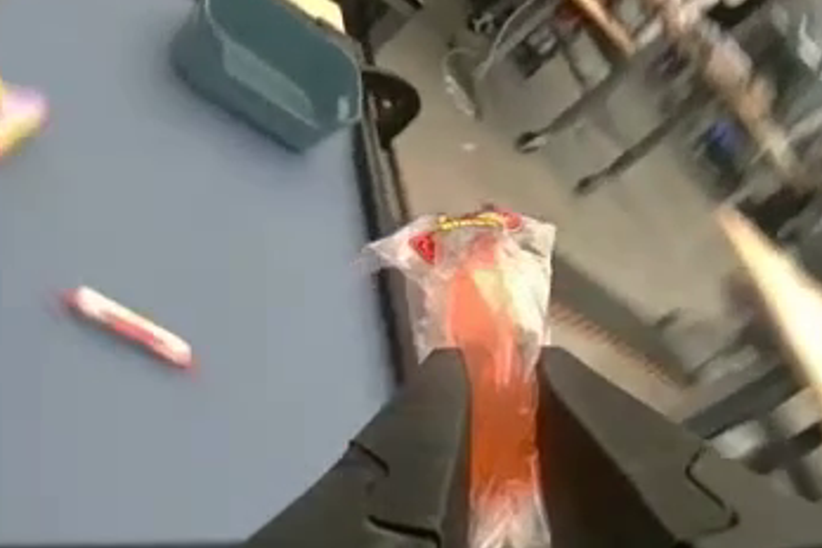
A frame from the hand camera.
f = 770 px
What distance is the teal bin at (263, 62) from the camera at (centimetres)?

From the lens, the teal bin at (263, 62) is about 67.8 cm away.

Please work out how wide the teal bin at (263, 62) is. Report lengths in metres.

The width across the teal bin at (263, 62) works out to 0.159 m.

